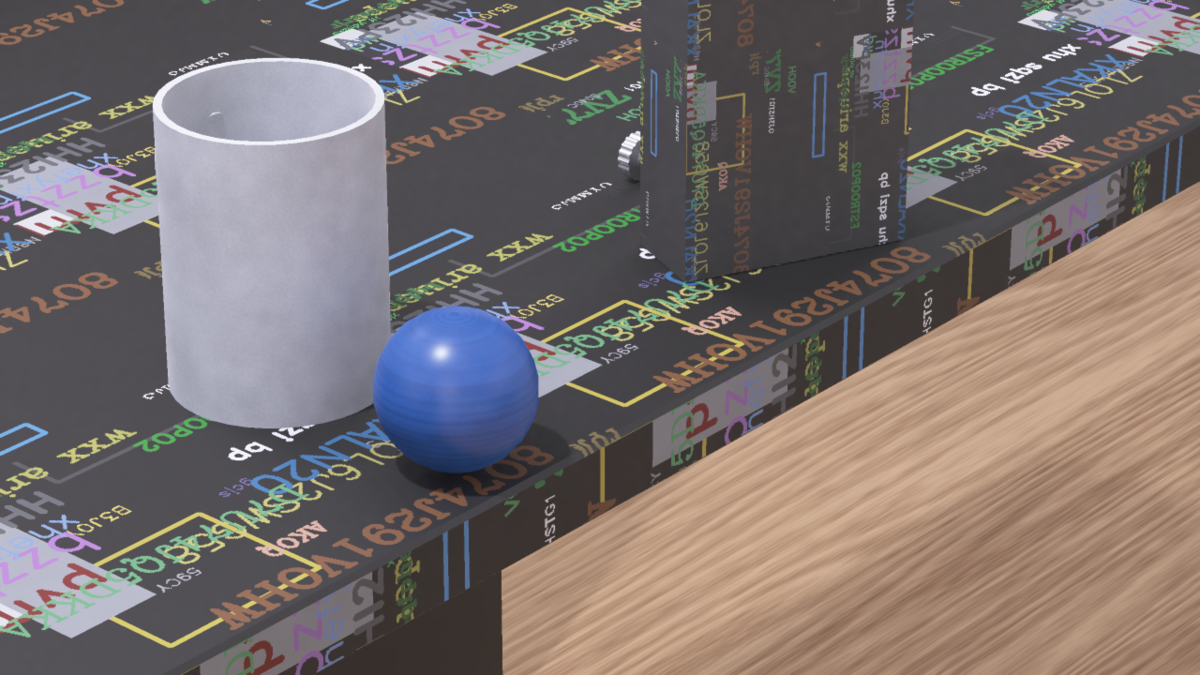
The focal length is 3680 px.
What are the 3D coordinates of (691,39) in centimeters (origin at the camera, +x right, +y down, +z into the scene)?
(3.4, -11.0, 135.6)

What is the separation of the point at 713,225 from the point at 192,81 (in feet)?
0.70

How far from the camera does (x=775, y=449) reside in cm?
287.1

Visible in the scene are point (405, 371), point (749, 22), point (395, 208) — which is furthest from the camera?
point (395, 208)

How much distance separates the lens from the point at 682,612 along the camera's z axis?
2643mm

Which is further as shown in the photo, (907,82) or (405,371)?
(907,82)

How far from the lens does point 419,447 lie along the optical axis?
123.7 centimetres

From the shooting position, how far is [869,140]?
1.41 metres

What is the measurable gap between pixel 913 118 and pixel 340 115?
32.4 cm

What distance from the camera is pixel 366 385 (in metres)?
1.30

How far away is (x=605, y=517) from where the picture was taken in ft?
9.09

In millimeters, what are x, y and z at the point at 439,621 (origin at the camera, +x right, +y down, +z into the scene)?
(-106, 187, 2425)

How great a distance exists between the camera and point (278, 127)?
1324mm

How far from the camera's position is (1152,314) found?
3.09m

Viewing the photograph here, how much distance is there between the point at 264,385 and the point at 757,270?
0.22 m

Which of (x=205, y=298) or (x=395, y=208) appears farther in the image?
(x=395, y=208)

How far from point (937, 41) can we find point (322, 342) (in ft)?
1.46
